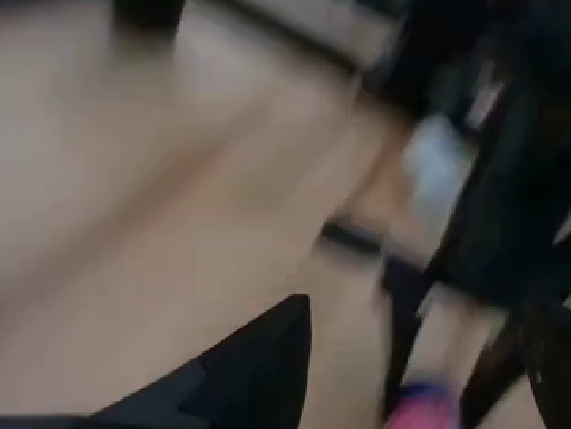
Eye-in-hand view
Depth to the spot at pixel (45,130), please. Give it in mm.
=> Roughly 464 millimetres.
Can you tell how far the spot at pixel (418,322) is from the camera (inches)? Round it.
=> About 10 inches.
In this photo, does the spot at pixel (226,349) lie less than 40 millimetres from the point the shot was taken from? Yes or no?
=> no
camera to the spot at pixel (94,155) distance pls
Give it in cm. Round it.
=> I'd estimate 46 centimetres.
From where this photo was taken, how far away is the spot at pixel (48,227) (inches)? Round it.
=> I'd say 15 inches.
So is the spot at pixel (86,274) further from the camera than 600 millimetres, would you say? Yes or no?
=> no
